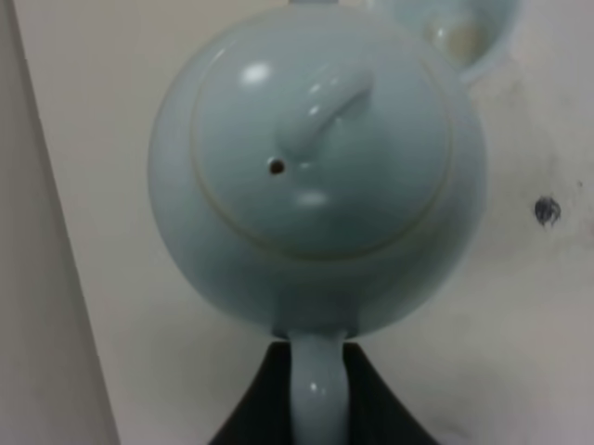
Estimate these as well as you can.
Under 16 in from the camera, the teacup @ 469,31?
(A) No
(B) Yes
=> B
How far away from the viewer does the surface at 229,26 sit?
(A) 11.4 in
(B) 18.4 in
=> A
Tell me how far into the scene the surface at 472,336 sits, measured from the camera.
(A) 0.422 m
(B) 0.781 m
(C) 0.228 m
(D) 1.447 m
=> C
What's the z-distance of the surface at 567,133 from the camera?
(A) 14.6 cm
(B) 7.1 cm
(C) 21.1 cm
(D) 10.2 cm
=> C
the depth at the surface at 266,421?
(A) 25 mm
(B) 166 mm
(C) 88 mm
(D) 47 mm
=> C
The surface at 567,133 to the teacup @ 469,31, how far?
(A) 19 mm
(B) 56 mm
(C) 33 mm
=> B
